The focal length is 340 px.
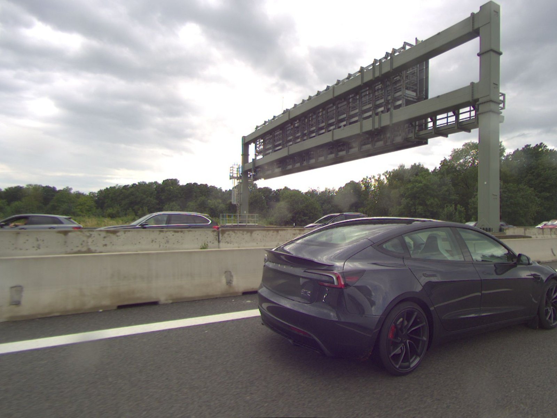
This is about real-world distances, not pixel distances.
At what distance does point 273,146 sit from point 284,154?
4562mm

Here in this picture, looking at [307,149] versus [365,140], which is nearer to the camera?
[365,140]

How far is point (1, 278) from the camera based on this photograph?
4712mm

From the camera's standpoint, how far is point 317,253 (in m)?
2.85

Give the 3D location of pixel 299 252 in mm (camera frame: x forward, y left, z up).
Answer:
(2894, -181, -354)

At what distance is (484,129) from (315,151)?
13.9 meters

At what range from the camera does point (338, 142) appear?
2592cm

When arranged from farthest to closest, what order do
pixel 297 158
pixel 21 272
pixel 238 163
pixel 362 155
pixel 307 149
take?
pixel 238 163
pixel 297 158
pixel 307 149
pixel 362 155
pixel 21 272

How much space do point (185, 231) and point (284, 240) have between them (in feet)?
25.3

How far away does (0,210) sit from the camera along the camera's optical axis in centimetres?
3444

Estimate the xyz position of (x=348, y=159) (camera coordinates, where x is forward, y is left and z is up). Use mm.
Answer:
(24766, -5138, 3491)

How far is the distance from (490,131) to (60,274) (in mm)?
15303

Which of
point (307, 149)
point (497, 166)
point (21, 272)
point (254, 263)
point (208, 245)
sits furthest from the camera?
point (307, 149)

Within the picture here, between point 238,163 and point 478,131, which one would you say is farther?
point 238,163

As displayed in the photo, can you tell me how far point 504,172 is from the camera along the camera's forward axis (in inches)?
526

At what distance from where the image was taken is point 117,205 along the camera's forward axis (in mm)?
64814

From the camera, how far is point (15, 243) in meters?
8.36

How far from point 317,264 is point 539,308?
16.1 feet

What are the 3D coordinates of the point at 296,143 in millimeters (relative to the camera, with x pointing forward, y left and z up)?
(27064, -1456, 4958)

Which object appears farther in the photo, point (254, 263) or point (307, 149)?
point (307, 149)

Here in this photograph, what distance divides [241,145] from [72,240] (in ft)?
97.9

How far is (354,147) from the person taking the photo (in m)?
22.6

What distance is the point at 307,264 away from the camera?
9.38ft
